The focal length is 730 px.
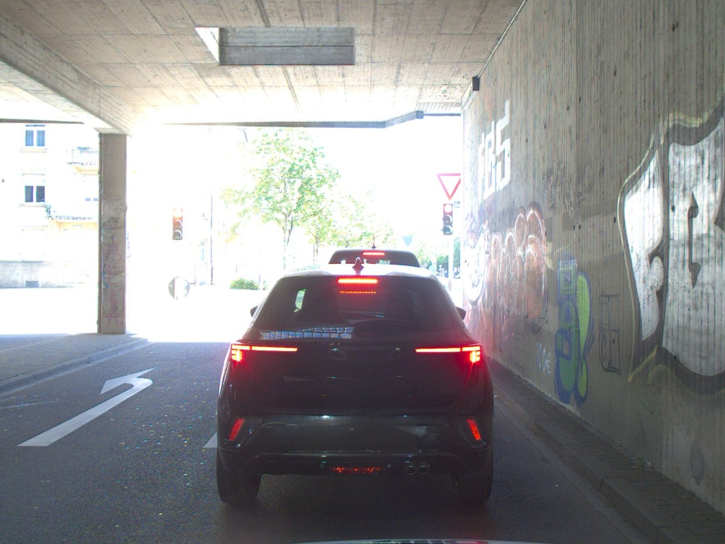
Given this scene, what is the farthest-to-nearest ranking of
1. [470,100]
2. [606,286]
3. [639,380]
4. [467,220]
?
[467,220] > [470,100] > [606,286] > [639,380]

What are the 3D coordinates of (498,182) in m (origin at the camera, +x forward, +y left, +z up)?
(11.73, -2.20, 1.38)

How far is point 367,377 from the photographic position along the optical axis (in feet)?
14.3

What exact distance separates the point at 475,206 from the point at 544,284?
18.4 ft

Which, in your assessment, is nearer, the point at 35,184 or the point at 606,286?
the point at 606,286

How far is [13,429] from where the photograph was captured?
6.89 meters

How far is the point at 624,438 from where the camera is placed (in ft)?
20.0

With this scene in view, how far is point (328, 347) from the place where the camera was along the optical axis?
4228 mm

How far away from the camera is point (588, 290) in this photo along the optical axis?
281 inches

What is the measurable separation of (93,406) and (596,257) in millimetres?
5515

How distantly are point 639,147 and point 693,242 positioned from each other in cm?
122

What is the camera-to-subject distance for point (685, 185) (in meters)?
4.95

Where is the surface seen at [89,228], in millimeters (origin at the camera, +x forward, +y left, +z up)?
(47792, 17570, 2654)

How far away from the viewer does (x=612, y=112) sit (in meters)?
6.42

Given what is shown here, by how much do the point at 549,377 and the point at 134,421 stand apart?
465cm

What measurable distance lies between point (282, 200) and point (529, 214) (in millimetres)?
46152

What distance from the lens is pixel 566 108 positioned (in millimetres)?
7869

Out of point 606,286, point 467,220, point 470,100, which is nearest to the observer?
point 606,286

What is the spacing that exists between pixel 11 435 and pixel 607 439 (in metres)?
5.30

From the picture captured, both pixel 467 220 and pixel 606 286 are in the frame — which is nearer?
pixel 606 286

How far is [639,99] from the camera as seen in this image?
5.84m

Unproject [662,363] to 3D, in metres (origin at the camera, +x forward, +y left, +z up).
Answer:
(5.30, -2.21, -0.64)

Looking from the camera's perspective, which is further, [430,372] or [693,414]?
[693,414]
